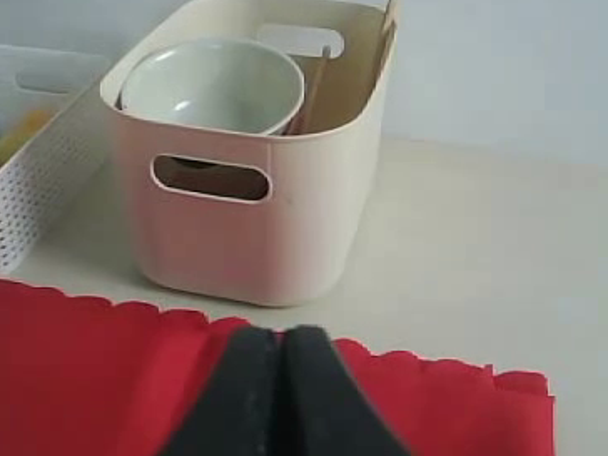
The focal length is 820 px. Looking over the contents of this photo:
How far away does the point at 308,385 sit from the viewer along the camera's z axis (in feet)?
0.323

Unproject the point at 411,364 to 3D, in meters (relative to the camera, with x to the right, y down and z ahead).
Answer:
(0.067, 0.085, 0.530)

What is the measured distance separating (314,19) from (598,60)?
9.38 inches

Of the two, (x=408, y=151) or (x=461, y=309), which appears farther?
(x=408, y=151)

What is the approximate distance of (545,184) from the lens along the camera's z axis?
28.24 inches

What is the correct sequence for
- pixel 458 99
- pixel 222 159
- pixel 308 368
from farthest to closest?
pixel 458 99 → pixel 222 159 → pixel 308 368

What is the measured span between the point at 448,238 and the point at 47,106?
0.381m

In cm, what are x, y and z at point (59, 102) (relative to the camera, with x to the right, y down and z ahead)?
(-22.5, -11.5, 74.3)

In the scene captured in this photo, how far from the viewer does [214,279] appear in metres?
0.568

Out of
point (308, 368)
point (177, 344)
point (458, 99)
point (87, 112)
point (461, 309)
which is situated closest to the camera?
point (308, 368)

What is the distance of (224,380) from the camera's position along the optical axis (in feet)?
0.324

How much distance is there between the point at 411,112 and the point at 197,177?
0.289 meters

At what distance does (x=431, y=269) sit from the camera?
61.6 centimetres

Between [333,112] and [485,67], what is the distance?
13.8 centimetres

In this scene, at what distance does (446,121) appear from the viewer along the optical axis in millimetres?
759

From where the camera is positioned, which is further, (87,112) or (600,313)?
(87,112)

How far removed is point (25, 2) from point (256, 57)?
1.092 ft

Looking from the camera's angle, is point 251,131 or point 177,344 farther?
point 251,131

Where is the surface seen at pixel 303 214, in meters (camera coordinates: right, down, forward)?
(-0.001, -0.009, 0.522)

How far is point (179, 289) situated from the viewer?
0.584 m

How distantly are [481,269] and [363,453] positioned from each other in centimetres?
54.8

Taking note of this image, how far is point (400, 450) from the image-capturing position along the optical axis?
3.42 inches

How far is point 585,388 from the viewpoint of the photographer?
526mm
